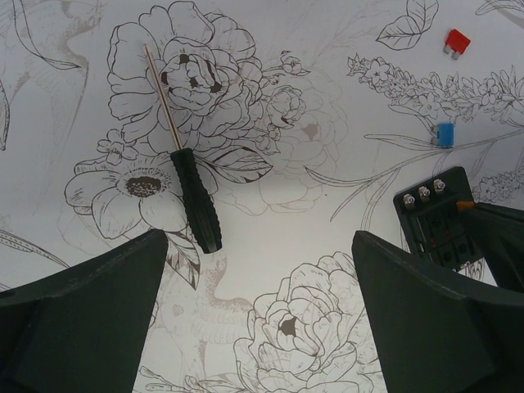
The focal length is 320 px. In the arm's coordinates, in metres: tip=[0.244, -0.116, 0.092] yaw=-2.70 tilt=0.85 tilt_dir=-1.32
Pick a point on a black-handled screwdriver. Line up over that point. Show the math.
Black-handled screwdriver: at (202, 219)
Going straight down, the gripper lands at: (228, 215)
Offset right in the picture ≈ -0.019 m
Offset up in the picture ≈ 0.000 m
Picture right, in the arm's axes = (cos(yaw), sin(yaw)) = (cos(-2.70), sin(-2.70)) = (-0.904, -0.427)
Picture up, in the arm's axes = (-sin(yaw), cos(yaw)) = (0.427, -0.904)
Move = offset right × picture right + offset up × picture up = -0.019 × (-0.904, -0.427) + 0.000 × (0.427, -0.904) = (0.017, 0.008) m
Target = tip + move = (0.244, -0.116) + (0.017, 0.008) = (0.261, -0.108) m
Distance to move = √(0.017² + 0.008²) = 0.019 m
Lined up already (within 0.02 m)? 0.019 < 0.02, so yes
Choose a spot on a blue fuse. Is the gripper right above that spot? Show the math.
Blue fuse: at (444, 130)
Going straight down, the gripper lands at: (228, 215)
Offset right in the picture ≈ 0.181 m
Offset up in the picture ≈ 0.068 m
Picture right, in the arm's axes = (cos(yaw), sin(yaw)) = (cos(-2.70), sin(-2.70)) = (-0.904, -0.427)
Picture up, in the arm's axes = (-sin(yaw), cos(yaw)) = (0.427, -0.904)
Move = offset right × picture right + offset up × picture up = 0.181 × (-0.904, -0.427) + 0.068 × (0.427, -0.904) = (-0.135, -0.139) m
Target = tip + move = (0.244, -0.116) + (-0.135, -0.139) = (0.109, -0.255) m
Distance to move = √((-0.135)² + (-0.139)²) = 0.194 m
Lined up (within 0.02 m)? 0.194 ≥ 0.02, so no
